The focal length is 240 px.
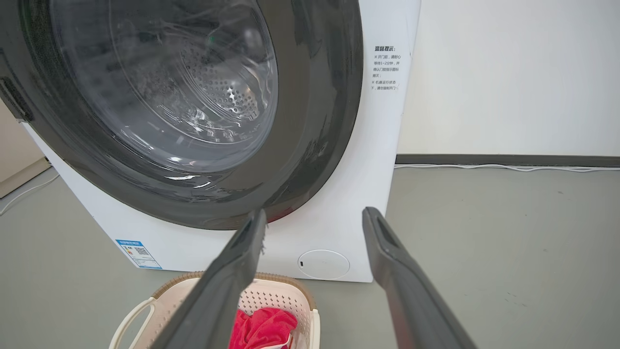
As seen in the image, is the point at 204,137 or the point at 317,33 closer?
the point at 317,33

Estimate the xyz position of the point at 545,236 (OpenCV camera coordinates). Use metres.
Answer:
(0.598, 0.159, 0.577)

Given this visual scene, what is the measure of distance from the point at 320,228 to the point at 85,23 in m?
0.45

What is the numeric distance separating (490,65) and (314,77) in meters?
0.66

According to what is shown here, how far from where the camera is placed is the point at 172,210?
1.351ft

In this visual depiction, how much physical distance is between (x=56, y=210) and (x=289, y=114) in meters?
1.14

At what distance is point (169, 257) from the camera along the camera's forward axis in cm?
55.9

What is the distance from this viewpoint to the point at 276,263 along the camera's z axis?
1.728ft

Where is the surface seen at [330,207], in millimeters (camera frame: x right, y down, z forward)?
(37, 57, 403)

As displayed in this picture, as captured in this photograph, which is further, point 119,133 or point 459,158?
point 459,158

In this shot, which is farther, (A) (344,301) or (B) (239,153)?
(A) (344,301)

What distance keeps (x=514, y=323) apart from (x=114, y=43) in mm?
823

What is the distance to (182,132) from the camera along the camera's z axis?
0.38 metres

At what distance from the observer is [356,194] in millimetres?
380

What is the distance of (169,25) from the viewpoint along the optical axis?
0.30 m

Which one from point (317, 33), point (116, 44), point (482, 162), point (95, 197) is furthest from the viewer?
point (482, 162)

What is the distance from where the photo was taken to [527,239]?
22.69 inches

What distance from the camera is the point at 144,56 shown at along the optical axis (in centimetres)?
32.6

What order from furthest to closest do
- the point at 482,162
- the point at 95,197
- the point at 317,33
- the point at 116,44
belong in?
1. the point at 482,162
2. the point at 95,197
3. the point at 116,44
4. the point at 317,33

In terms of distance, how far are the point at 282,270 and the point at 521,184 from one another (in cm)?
77.2

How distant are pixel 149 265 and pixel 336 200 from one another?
0.54 meters

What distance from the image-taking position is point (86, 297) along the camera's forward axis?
58.5 cm

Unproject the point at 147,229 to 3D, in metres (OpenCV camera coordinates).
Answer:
(-0.343, 0.118, 0.501)
